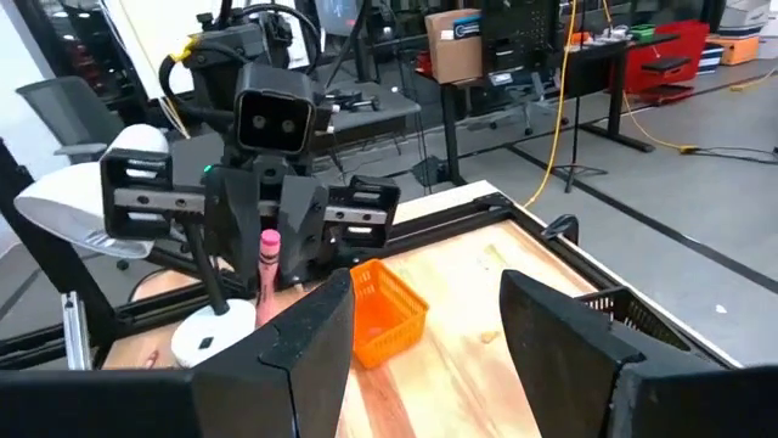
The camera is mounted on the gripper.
Query: Checking alignment with the pink crayon: does the arm go left or right?
Result: left
Query: How far ahead, along the approach direction, is the pink crayon from the gripper fingers in mm?
Result: 94
